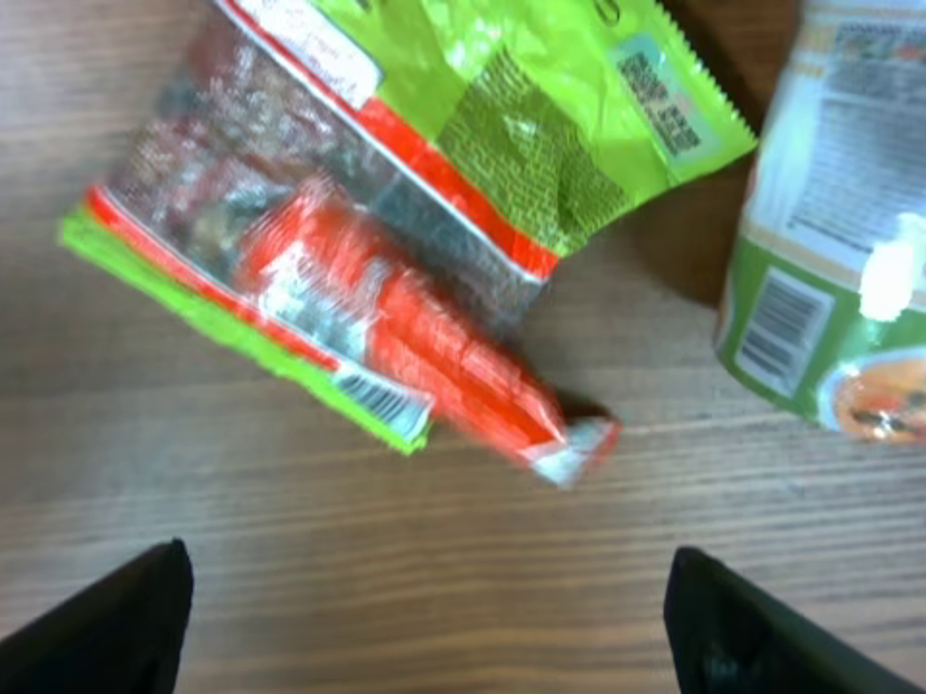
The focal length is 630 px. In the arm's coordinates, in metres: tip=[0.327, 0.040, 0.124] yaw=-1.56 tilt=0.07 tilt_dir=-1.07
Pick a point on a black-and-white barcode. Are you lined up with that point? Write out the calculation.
Black-and-white barcode: pixel (791, 311)
Spot straight below the gripper: (408, 326)
Gap right in the image ≈ 0.103 m
Gap up in the image ≈ 0.013 m
Image right, in the arm's axes = (cos(yaw), sin(yaw)) = (cos(-1.56), sin(-1.56)) = (0.011, -1.000)
Image up, in the arm's axes = (-sin(yaw), cos(yaw)) = (1.000, 0.011)
Move = gap right × image right + gap up × image up = 0.103 × (0.011, -1.000) + 0.013 × (1.000, 0.011) = (0.014, -0.103) m
New position = tip + move = (0.327, 0.040) + (0.014, -0.103) = (0.341, -0.063) m
Distance to move = √(0.014² + (-0.103)²) = 0.104 m
Lined up (within 0.02 m)? 0.104 ≥ 0.02, so no
